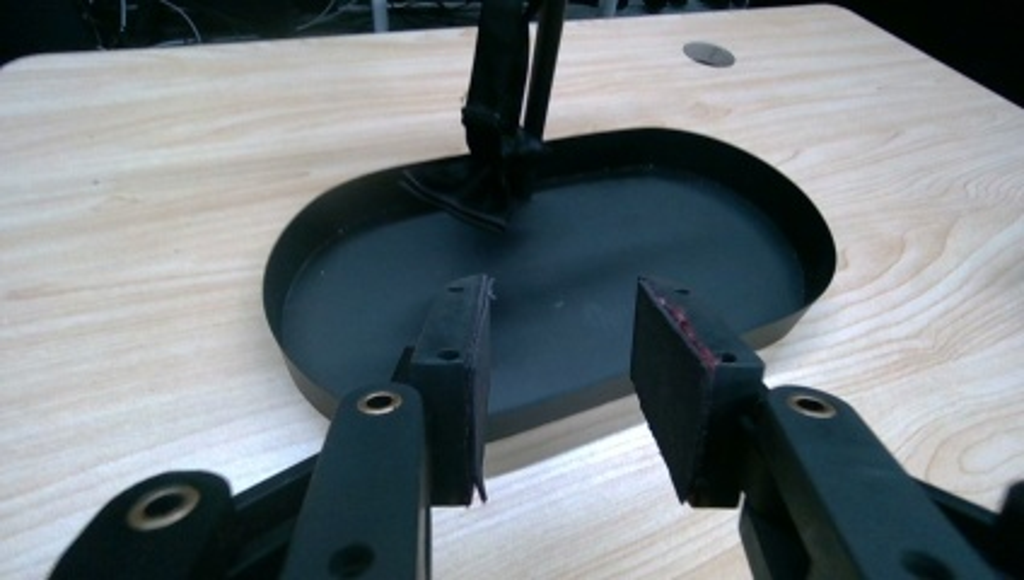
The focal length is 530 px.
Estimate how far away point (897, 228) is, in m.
0.346
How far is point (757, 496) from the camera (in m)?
0.071
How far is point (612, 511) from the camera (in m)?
0.209
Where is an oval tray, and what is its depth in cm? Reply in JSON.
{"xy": [660, 204], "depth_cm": 33.2}
